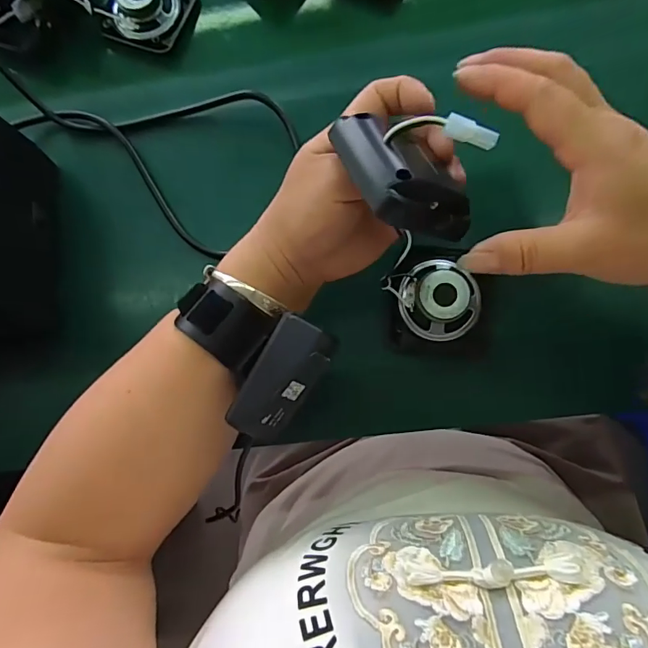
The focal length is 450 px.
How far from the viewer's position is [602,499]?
1.371 ft

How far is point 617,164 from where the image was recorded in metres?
0.195

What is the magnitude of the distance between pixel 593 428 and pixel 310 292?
331 millimetres

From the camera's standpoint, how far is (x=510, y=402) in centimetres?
49.4

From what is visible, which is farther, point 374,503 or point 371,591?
point 374,503

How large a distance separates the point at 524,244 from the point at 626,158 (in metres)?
0.051

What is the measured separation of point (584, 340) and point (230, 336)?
1.230 feet

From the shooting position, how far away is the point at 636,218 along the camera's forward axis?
0.196 m

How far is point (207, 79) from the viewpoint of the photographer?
398 mm

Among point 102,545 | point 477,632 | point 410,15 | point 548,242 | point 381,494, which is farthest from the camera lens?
point 410,15

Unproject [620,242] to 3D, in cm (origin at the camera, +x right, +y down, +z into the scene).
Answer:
(13.2, -3.6, 20.2)

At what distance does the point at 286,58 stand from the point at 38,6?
0.207 metres

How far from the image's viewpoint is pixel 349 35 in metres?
0.387

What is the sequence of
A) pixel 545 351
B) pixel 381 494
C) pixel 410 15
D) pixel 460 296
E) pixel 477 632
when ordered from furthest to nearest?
pixel 545 351
pixel 410 15
pixel 381 494
pixel 460 296
pixel 477 632

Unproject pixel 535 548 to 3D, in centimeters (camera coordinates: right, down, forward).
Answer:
(10.3, 10.9, 21.6)

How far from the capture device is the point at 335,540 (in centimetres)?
23.4

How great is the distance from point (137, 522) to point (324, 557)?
0.108 metres

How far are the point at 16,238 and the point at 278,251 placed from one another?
0.191 meters

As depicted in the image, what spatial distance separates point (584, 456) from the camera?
0.430 m

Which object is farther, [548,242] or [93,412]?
[93,412]

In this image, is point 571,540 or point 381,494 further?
point 381,494

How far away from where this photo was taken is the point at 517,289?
0.490 metres

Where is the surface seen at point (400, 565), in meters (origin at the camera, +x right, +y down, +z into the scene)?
(0.036, 0.116, 0.212)
